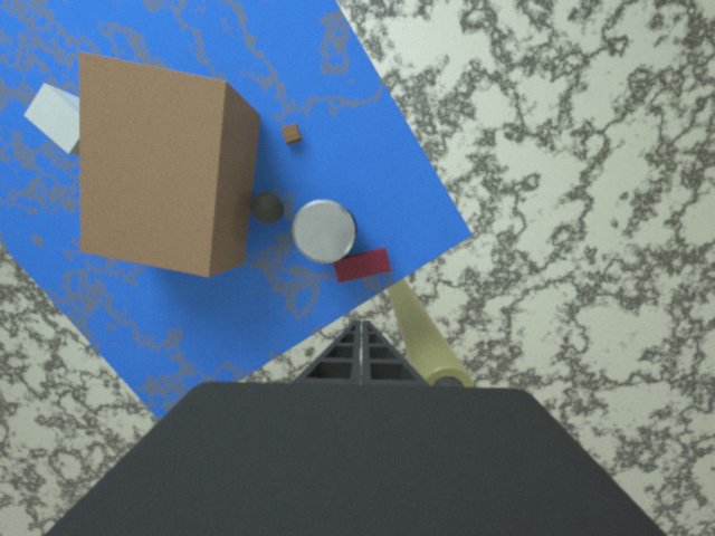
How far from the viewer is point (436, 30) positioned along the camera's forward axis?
1.113 metres

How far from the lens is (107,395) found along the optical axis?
1492 mm

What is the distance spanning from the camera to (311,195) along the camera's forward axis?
400mm

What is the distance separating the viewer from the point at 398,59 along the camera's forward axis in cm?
113.7

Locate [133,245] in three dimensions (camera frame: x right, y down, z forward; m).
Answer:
(-0.278, -0.028, 0.322)

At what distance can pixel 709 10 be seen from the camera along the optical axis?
107.5 cm

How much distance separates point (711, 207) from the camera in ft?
3.993

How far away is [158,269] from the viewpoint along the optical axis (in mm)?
428

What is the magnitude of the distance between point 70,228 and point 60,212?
27mm

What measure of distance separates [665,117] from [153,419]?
301.3cm

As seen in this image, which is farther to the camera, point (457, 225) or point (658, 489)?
point (658, 489)

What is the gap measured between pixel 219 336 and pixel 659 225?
74.24 inches

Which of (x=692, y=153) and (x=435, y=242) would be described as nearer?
(x=435, y=242)

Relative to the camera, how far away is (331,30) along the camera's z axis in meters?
0.358

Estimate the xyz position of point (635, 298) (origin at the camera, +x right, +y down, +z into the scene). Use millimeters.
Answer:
(1400, 155, 1307)

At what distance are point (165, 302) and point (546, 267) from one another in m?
1.527

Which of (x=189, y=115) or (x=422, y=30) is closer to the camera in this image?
(x=189, y=115)
